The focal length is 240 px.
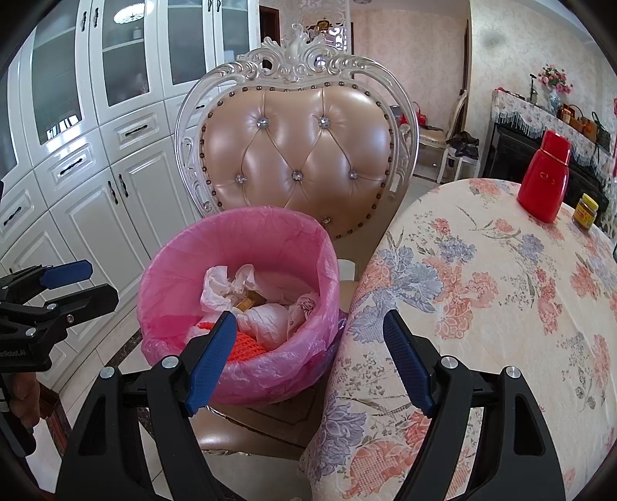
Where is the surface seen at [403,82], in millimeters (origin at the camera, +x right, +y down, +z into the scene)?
(1486, -2730, 2815)

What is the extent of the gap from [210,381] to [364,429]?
0.149 metres

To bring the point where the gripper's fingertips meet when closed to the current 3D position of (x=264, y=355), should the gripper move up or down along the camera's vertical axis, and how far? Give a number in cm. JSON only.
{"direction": "down", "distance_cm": 4.3}

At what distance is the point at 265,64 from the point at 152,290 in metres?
0.501

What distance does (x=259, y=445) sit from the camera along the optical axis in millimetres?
342

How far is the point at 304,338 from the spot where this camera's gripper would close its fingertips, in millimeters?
64

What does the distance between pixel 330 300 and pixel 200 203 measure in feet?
1.417

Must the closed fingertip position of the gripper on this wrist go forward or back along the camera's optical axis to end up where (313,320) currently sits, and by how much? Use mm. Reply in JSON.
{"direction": "forward", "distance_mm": 66}

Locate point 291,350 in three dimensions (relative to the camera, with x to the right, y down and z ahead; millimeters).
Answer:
(-15, 76, 176)

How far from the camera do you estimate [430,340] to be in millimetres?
214

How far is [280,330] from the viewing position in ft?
1.045

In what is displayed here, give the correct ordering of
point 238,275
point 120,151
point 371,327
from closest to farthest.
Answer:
point 371,327, point 238,275, point 120,151

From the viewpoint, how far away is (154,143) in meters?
0.934

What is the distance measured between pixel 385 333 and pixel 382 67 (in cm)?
53.0

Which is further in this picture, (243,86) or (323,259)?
(243,86)

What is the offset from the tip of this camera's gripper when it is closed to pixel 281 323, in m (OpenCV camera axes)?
(-0.041, 0.059, 0.191)

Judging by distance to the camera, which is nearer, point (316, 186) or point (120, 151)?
point (316, 186)

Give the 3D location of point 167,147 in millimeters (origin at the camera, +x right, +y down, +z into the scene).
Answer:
(-765, -573, 1013)

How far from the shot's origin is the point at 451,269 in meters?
0.288

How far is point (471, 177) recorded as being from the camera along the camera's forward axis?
1.930 m

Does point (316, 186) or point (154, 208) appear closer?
point (316, 186)

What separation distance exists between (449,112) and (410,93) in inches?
26.92

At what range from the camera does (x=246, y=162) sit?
45.8cm

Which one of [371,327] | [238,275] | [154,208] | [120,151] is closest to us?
[371,327]

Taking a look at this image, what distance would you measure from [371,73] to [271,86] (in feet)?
0.713

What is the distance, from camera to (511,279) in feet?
0.867

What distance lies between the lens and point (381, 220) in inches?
21.96
